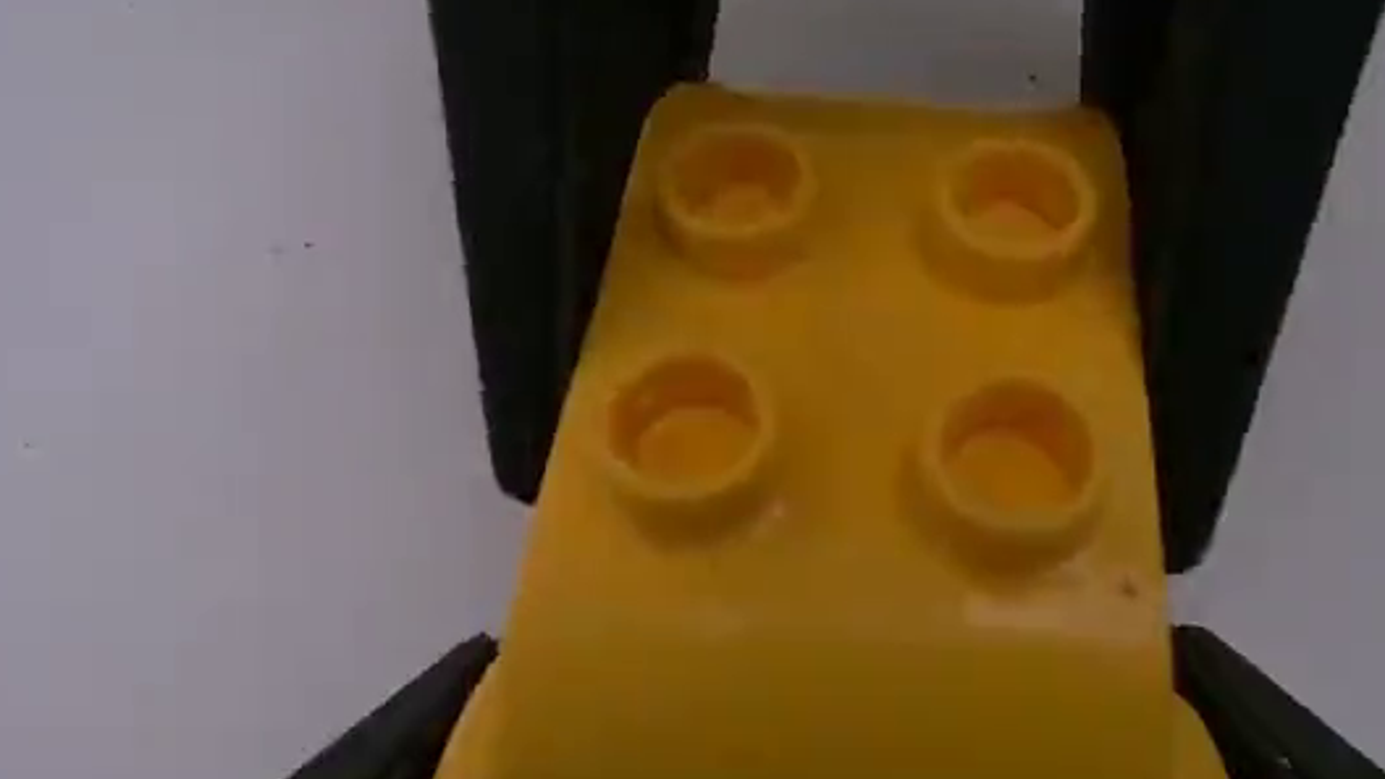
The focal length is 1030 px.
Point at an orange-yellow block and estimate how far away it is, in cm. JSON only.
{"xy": [832, 672], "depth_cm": 5.4}
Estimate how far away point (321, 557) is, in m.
0.114
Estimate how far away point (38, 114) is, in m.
0.155
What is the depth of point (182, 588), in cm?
11.2
